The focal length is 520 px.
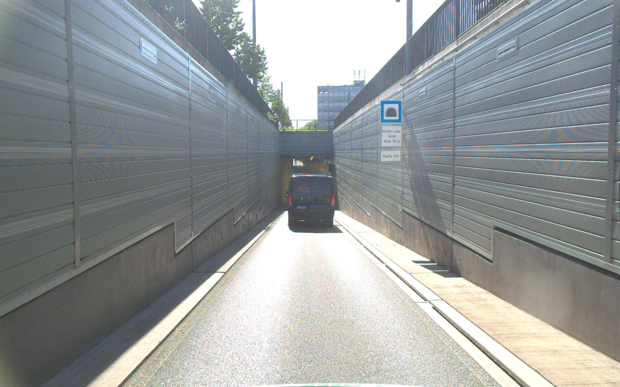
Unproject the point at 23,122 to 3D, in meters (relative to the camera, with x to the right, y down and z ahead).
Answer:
(-2.06, -0.46, 3.69)

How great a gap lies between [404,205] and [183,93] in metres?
7.66

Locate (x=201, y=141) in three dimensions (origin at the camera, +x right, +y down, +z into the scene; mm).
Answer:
(-2276, -931, 10438)

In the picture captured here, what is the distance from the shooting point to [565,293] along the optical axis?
18.6 feet

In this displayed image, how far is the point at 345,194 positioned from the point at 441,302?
28276 mm

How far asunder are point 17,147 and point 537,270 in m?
5.65

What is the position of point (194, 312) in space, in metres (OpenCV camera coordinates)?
(-1.53, 1.48, 6.60)

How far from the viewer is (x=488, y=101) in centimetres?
793

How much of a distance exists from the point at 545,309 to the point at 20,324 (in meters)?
5.41

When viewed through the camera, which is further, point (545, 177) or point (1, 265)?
point (545, 177)

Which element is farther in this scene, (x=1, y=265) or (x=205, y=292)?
(x=205, y=292)

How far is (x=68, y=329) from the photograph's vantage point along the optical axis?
4419 millimetres

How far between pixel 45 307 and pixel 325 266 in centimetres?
718

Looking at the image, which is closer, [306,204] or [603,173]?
[603,173]

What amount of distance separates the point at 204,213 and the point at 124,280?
4.94 meters

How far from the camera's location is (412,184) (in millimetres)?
13863

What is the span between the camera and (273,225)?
22997 mm

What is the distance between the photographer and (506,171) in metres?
7.30

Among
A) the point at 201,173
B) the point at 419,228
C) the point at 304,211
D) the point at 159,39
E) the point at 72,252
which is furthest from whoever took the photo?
the point at 304,211

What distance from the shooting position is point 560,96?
5.75 m

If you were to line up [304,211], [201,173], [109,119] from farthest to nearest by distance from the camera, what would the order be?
[304,211]
[201,173]
[109,119]

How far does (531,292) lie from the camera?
21.5 ft

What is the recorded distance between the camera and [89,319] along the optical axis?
16.0 feet
